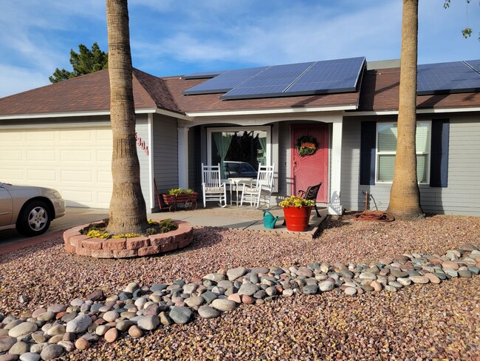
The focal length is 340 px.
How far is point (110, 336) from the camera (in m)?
2.648
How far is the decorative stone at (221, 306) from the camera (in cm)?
318.2
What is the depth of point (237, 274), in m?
3.982
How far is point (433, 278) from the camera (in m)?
3.846
